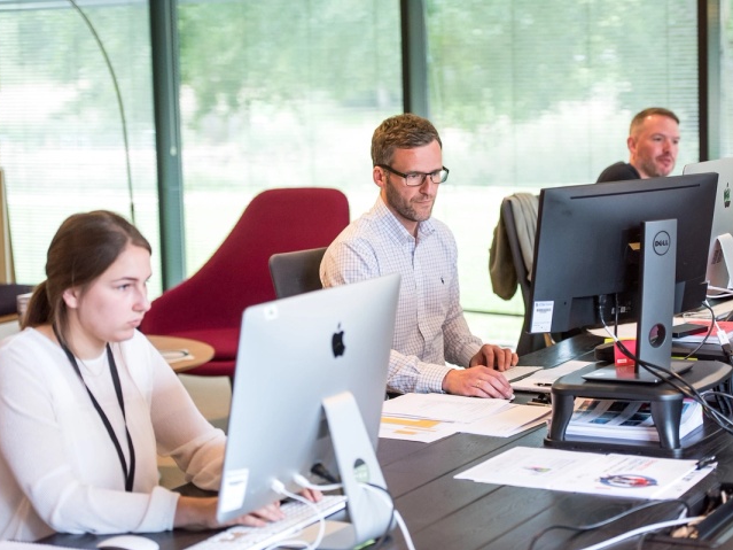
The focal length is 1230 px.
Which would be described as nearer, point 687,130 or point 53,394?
point 53,394

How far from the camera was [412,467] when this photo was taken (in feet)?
7.45

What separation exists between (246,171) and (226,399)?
53.6 inches

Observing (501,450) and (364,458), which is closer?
(364,458)

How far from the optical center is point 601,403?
253 centimetres

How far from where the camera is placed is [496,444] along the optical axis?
7.91 feet

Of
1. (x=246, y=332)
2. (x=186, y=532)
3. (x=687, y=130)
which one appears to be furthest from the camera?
(x=687, y=130)

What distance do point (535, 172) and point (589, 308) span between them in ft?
11.8

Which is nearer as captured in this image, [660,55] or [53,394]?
[53,394]

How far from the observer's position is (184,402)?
2364 millimetres

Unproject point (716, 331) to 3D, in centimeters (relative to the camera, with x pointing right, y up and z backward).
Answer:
(83, -13, -292)

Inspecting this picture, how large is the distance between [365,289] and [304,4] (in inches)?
194

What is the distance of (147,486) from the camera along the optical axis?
7.56ft

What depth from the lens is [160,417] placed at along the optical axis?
7.71ft

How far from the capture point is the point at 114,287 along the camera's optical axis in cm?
217

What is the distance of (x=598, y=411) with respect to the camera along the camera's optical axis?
2.48 meters

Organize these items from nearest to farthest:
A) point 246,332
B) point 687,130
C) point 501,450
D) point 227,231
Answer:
1. point 246,332
2. point 501,450
3. point 687,130
4. point 227,231

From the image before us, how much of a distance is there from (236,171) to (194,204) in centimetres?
36

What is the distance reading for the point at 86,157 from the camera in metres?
7.26

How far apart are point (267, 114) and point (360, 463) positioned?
16.8ft

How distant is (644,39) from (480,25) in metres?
0.82

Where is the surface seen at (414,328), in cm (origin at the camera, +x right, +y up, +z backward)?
(13, -15, -340)

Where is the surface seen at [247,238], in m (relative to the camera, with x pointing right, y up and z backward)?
(-0.54, 0.17, -5.59)
